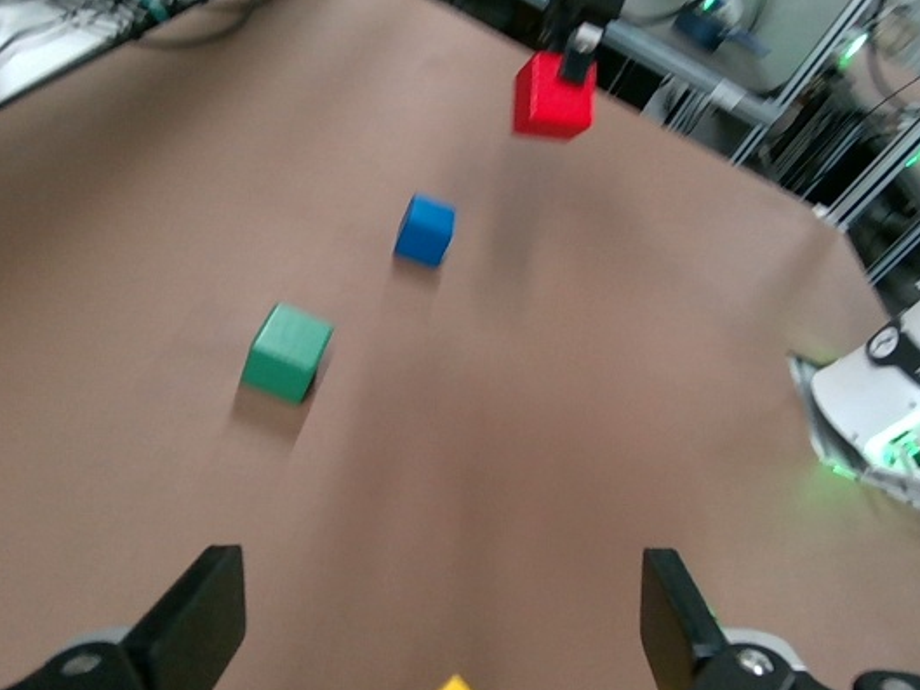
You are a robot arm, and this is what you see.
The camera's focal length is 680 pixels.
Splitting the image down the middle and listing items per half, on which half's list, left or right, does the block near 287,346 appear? left
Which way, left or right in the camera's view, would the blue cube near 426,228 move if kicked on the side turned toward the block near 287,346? right
